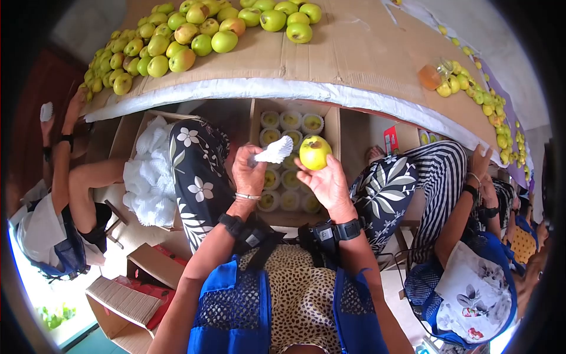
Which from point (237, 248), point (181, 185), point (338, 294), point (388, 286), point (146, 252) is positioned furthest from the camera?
point (388, 286)

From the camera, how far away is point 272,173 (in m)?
0.631

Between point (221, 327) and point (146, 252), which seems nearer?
point (221, 327)

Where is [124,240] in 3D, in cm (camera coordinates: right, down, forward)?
(-93.0, 34.0, 73.0)

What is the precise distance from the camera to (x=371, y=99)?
0.347 m

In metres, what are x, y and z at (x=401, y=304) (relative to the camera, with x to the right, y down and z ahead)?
(0.731, 0.736, 0.726)

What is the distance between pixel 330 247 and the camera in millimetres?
333

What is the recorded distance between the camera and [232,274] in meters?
0.244

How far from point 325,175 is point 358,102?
0.184m

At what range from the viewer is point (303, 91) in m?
0.352

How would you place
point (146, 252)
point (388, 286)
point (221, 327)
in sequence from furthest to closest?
point (388, 286)
point (146, 252)
point (221, 327)

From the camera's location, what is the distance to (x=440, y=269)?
312 millimetres

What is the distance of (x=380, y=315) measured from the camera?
0.680 ft

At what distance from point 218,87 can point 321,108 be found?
387 millimetres

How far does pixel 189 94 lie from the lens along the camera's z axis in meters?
0.352

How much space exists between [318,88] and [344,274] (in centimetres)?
36.8

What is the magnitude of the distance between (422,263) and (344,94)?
0.520 m

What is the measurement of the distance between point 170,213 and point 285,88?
0.498 m

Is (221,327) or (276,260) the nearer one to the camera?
(221,327)

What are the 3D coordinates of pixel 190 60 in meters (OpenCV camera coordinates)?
(-0.213, -0.289, 0.315)

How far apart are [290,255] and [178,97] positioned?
0.440m

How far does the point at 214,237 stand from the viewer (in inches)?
12.39
